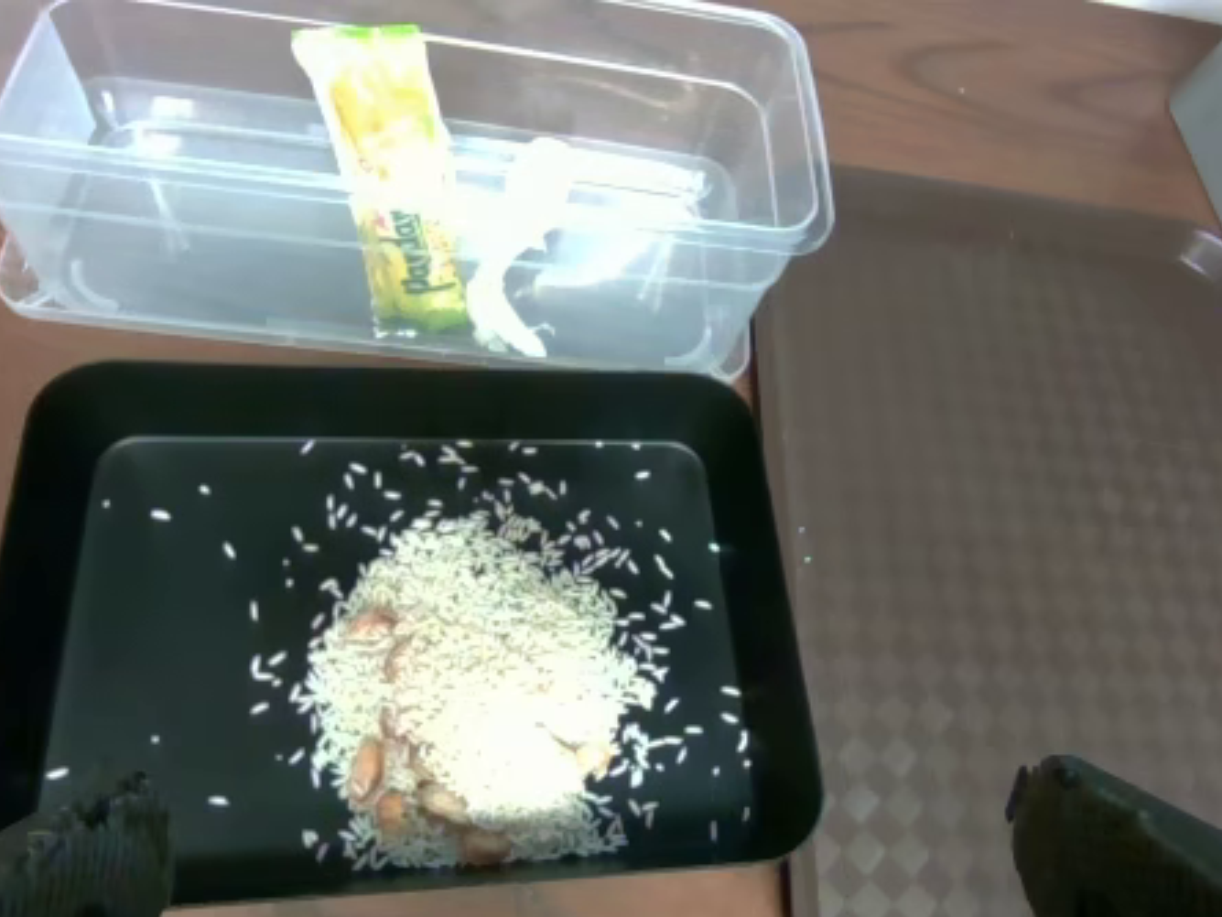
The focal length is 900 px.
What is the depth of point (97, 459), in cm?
34.7
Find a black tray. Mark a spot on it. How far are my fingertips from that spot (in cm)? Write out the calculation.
Where the fingertips would meet: pixel (574, 811), depth ~ 9.5 cm
Black tray: pixel (116, 690), depth ~ 31.3 cm
Ahead = object depth - fingertip depth = 31.3 - 9.5 = 21.8 cm
Right of the fingertips ~ -16.4 cm
Down from the fingertips ~ 3.5 cm
Straight-line distance = sqrt(ahead**2 + right**2 + down**2) = sqrt(21.8**2 + (-16.4)**2 + 3.5**2) = 27.5 cm
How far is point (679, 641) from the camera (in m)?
0.35
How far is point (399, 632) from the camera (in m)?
0.33
